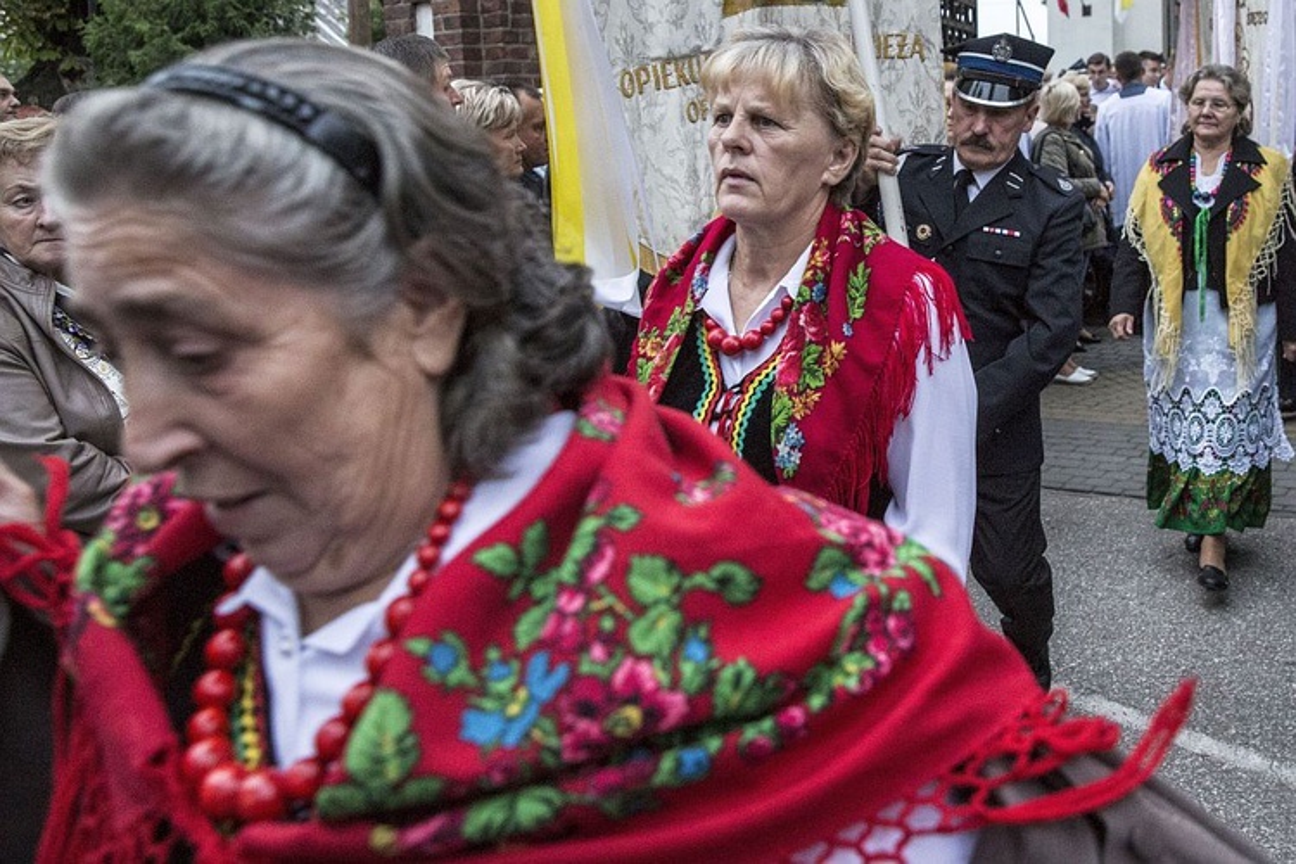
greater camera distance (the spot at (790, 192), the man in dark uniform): the man in dark uniform
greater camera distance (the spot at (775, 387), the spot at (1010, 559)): the spot at (1010, 559)
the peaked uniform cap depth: 4.91 metres
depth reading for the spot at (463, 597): 2.28 metres
